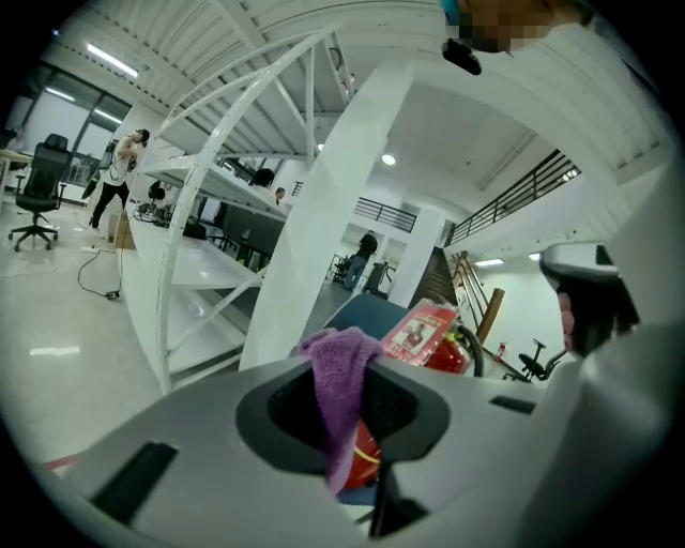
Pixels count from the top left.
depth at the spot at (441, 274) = 3.81m.
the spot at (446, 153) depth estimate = 3.82m.
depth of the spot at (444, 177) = 4.70m.
